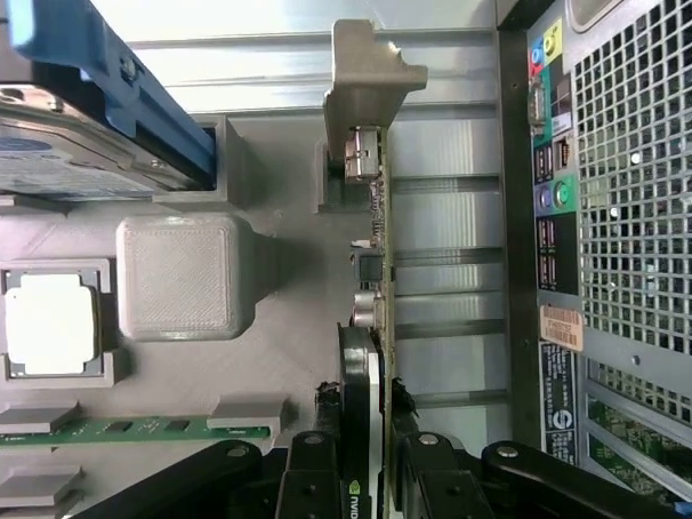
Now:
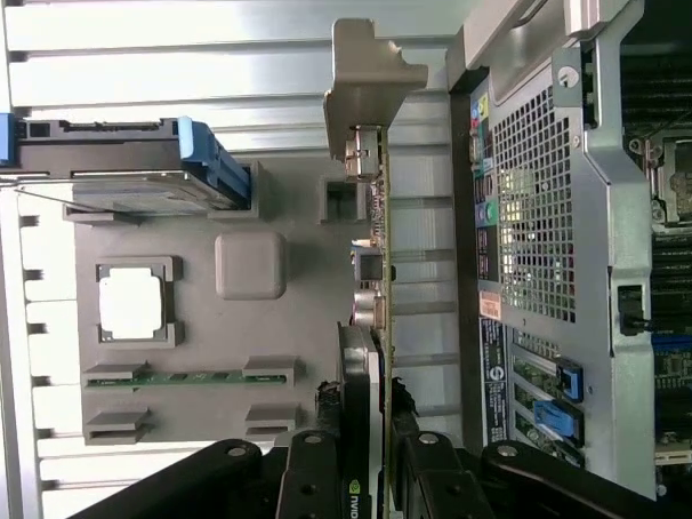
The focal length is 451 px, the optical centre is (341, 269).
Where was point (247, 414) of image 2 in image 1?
hidden
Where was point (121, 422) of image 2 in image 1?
[36, 493]
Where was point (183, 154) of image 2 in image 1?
[15, 42]
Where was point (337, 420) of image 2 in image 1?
on the gripper
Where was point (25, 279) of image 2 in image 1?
out of view
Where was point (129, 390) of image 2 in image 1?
[45, 450]
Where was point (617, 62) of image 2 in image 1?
out of view
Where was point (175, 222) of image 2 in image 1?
[116, 210]
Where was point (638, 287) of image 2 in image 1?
out of view
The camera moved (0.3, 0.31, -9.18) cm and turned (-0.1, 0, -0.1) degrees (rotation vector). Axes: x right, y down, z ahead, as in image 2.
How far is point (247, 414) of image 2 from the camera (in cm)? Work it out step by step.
Match in image 1: hidden, so can't triangulate
Depth: about 33.3 cm
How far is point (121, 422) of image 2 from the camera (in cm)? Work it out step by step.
Match in image 1: (36, 493)
Lens distortion: small
Without the rotation = (36, 493) rotated by (0.1, 0, 0.1) degrees = (36, 491)
Shift in x = 36 - 121 = -85 px
Pixels from centre = 36 - 341 = -305 px
Depth = (focal length * move right - pixels from centre * move ahead) / shift = (451 * 0.3 - (-305) * (-9.18)) / (-85) = (135.3 - 2799.9) / (-85) = -2664.6 / (-85) = 31.3 cm
